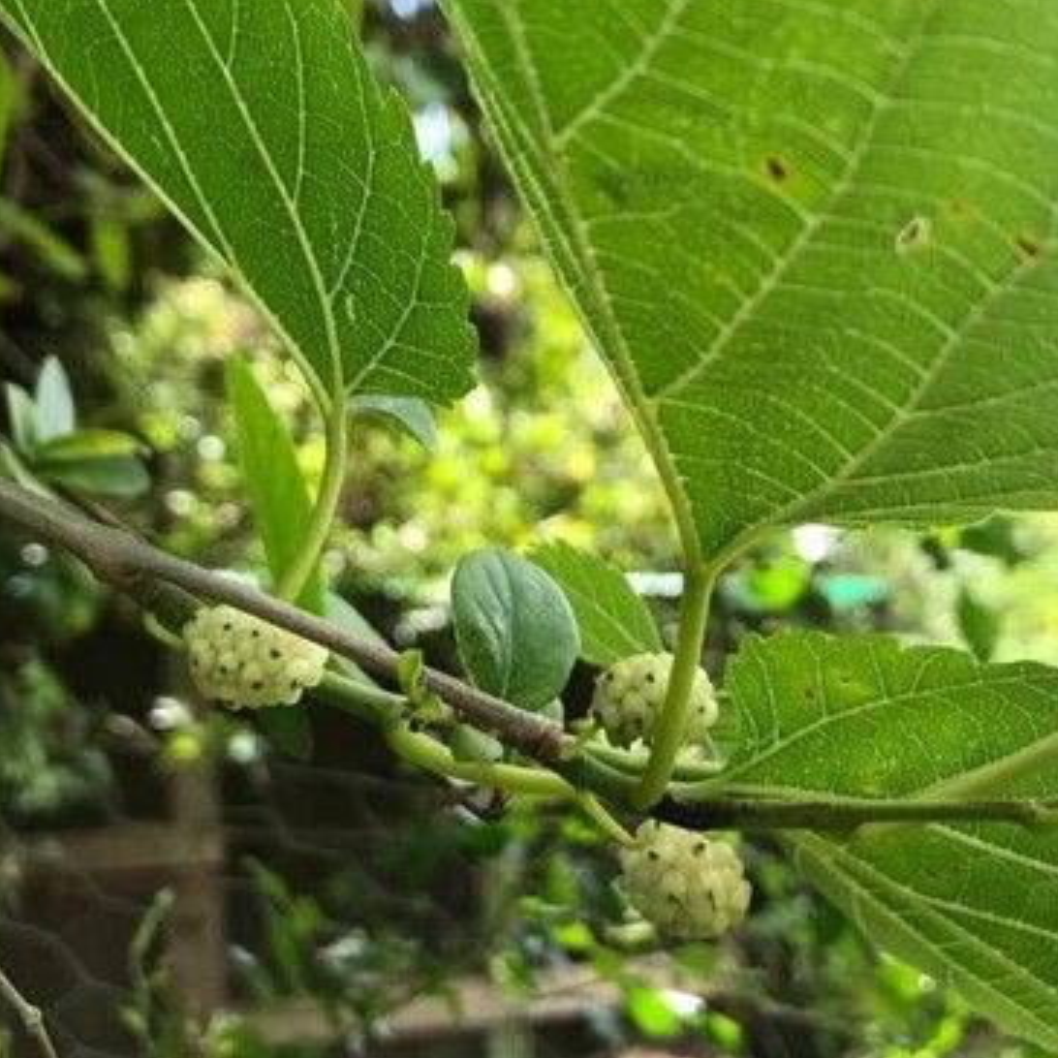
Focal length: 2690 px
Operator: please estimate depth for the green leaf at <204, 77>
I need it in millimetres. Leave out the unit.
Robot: 254
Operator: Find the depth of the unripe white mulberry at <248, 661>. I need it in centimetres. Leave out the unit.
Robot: 27.4
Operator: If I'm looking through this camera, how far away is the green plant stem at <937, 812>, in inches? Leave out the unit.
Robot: 9.9
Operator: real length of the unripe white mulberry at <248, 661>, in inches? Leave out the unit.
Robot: 0.6
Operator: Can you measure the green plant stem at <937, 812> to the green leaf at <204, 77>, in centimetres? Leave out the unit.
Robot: 9.8
